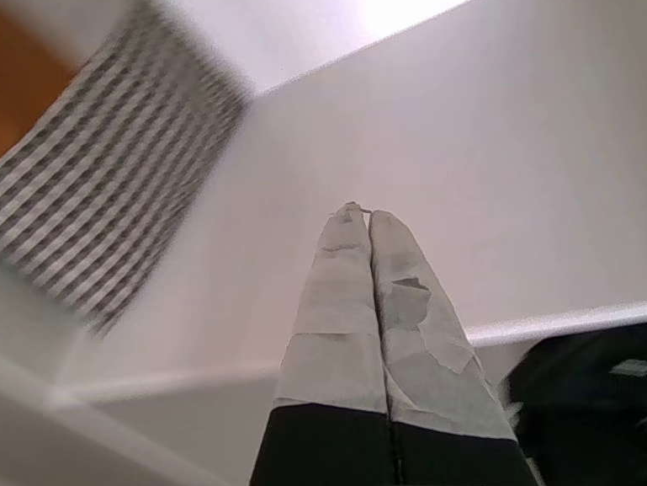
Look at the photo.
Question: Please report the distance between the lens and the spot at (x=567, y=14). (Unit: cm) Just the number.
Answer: 53.4

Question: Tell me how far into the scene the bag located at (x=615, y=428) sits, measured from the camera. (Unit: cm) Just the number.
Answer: 60.7

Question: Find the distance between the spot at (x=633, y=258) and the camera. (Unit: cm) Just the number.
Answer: 36.2

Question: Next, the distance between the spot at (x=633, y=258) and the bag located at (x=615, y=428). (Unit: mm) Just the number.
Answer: 337

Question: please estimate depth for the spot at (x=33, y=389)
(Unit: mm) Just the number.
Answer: 600

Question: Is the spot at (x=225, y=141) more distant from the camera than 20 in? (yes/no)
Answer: yes

